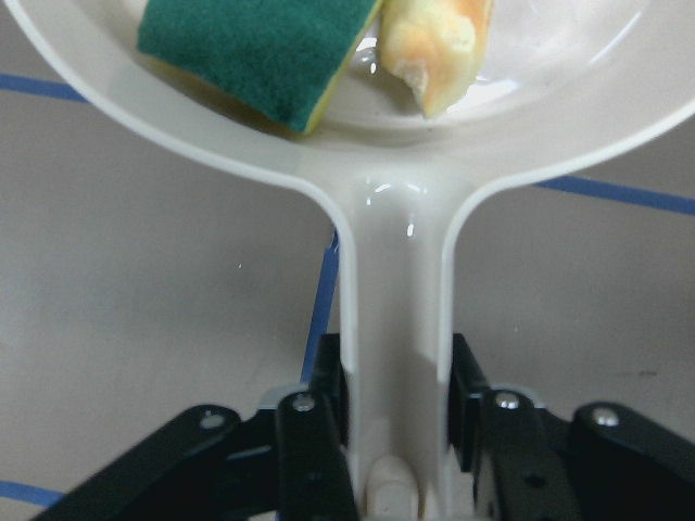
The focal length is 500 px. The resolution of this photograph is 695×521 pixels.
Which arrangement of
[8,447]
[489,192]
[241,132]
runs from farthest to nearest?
[8,447]
[241,132]
[489,192]

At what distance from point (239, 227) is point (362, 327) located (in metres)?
0.187

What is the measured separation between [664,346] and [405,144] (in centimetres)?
22.7

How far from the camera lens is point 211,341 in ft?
0.980

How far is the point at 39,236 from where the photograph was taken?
31.0cm

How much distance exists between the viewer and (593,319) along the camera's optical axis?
298 mm

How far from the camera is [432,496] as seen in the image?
5.32 inches

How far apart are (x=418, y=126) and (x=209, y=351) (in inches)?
7.51

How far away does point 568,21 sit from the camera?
17.3 cm

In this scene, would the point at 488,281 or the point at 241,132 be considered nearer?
the point at 241,132

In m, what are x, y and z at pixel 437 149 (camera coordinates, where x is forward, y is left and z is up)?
(0.164, -0.028, 0.036)

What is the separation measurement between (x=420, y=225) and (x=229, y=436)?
75 millimetres

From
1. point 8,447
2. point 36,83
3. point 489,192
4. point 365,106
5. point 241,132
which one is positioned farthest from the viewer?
point 36,83

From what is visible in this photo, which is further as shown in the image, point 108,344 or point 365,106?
point 108,344

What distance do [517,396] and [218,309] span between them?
222 millimetres

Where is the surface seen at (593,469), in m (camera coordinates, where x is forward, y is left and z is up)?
(0.100, -0.048, -0.042)

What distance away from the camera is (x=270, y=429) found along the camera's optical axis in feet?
0.345

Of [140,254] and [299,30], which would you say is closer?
[299,30]

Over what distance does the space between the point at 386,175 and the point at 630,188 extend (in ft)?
0.756

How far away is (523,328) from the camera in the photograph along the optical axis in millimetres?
298

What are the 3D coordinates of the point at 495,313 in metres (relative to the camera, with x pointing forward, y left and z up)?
(0.299, -0.085, -0.032)

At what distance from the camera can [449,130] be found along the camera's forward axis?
175 millimetres

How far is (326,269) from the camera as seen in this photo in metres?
0.304
